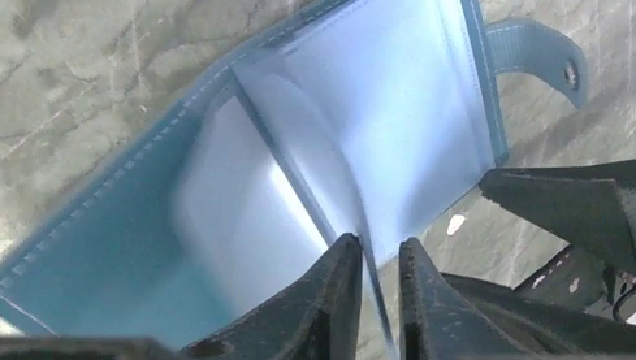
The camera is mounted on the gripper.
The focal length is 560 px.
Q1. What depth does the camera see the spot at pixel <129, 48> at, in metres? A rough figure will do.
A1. 0.14 metres

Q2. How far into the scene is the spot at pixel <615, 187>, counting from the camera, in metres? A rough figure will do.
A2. 0.17 metres

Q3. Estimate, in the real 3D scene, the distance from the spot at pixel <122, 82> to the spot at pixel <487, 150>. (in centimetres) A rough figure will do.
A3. 14 centimetres

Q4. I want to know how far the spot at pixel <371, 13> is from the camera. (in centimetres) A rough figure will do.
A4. 17 centimetres

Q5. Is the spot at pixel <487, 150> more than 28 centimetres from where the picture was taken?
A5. nope

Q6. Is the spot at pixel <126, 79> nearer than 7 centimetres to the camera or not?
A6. nope

